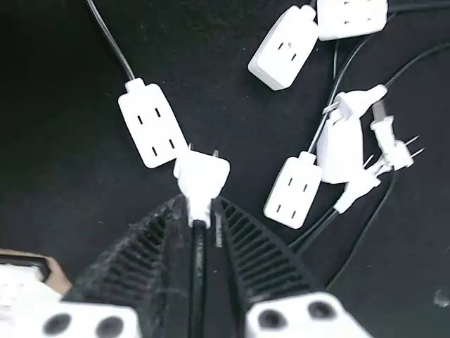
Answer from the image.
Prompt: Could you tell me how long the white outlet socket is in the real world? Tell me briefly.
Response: Roughly 5.6 centimetres at its longest.

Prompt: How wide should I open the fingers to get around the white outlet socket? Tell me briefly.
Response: It measures about 3.0 centimetres.

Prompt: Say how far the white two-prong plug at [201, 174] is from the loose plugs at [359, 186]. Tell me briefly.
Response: Just about 17.3 centimetres.

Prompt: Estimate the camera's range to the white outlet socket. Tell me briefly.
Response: Somewhere near 20.2 centimetres.

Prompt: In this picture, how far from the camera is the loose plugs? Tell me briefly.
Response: I'd estimate 26.0 centimetres.

